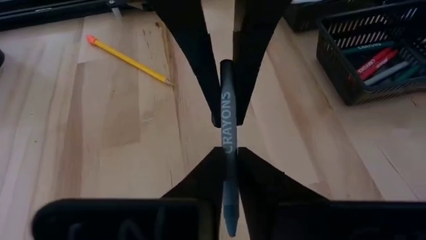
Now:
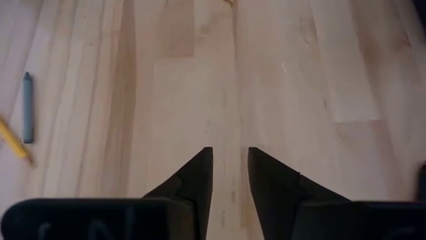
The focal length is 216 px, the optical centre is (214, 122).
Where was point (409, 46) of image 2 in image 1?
[331, 107]
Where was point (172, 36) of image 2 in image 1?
[118, 124]
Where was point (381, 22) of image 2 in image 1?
[304, 89]
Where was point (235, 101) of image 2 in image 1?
hidden
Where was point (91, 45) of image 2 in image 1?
[36, 142]
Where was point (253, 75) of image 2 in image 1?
[197, 154]
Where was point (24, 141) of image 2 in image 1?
out of view
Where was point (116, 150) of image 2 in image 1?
out of view
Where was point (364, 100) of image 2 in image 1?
[303, 163]
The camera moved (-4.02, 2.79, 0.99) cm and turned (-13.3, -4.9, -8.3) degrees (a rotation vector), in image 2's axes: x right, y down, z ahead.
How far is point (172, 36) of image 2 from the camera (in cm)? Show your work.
In image 1: (118, 124)
Lens distortion: small
Without the rotation = (118, 124) rotated by (13.3, 4.9, 8.3) degrees = (141, 61)
Parallax in x = 141 − 172 = -31 px
Pixels from centre = 141 − 214 = -73 px
Depth = (focal length × move right − pixels from centre × move ahead) / parallax = (216 × (-4.02) − (-73) × 0.99) / (-31) = (-868.32 − (-72.27)) / (-31) = -796.05 / (-31) = 25.7 cm
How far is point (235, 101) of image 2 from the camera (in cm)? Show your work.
In image 1: hidden, so can't triangulate
Depth by eye ≈ 22.4 cm
